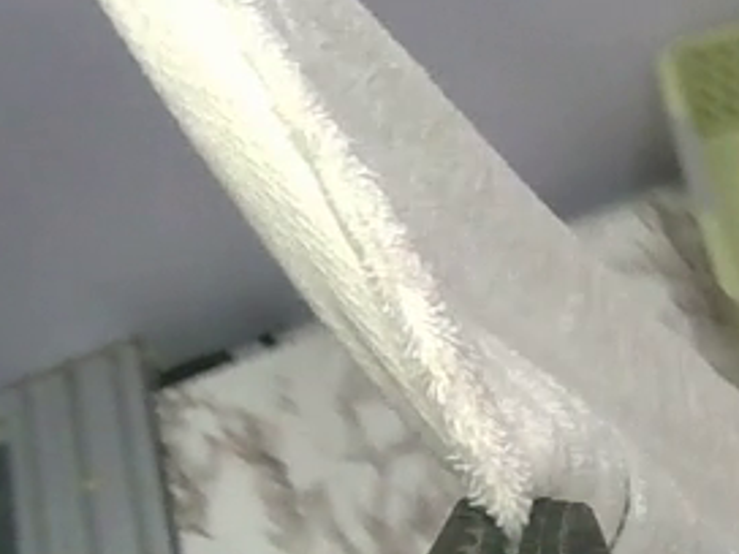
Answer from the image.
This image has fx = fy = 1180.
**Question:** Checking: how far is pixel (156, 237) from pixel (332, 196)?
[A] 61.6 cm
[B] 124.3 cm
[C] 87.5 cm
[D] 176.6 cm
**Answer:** A

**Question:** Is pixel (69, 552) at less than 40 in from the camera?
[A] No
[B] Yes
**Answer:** B

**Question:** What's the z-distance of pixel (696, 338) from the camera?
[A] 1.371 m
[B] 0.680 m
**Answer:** B

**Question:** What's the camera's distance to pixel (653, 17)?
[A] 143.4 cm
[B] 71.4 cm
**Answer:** B

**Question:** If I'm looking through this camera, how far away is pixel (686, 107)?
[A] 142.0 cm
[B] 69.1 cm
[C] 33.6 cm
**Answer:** B

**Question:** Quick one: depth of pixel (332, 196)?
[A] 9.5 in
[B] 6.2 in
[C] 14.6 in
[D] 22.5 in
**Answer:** B

